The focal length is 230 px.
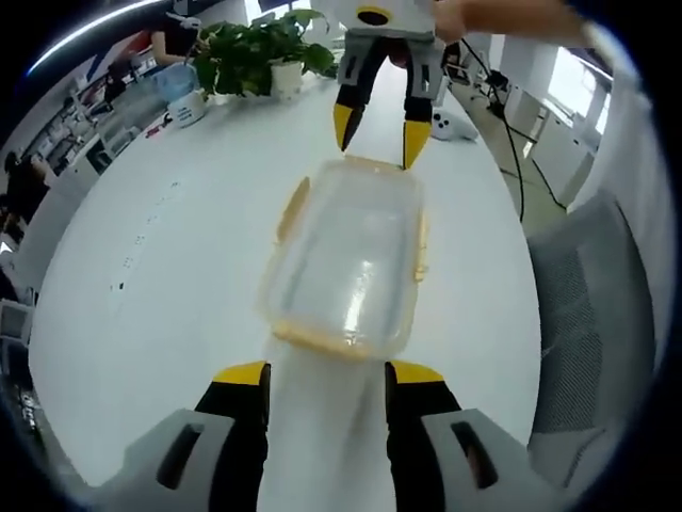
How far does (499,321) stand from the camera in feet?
0.652

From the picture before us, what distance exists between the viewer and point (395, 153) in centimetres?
33.9

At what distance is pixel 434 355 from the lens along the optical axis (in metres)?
0.187

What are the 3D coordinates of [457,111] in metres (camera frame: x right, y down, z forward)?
(0.345, -0.417, 0.472)

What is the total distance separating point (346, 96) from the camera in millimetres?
176

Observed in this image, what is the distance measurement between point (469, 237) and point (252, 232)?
0.274 meters

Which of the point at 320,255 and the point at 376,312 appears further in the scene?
the point at 320,255

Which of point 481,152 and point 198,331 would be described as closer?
point 198,331

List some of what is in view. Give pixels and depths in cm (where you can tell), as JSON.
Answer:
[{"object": "clear plastic food container", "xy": [346, 256]}, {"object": "potted plant", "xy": [261, 53]}, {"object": "white table", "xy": [160, 288], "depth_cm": 22.1}, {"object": "grey mesh chair", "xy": [597, 299]}]

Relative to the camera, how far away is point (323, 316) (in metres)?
0.210

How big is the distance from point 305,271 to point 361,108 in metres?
0.177

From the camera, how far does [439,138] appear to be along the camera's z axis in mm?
368

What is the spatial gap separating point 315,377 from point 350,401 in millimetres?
38

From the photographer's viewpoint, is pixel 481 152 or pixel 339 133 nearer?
pixel 339 133

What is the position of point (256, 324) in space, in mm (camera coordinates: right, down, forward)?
(-79, 65, 205)

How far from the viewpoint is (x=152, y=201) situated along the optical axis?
305 millimetres

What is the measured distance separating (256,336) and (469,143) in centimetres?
51.8

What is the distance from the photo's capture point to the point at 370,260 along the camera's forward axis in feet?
0.784
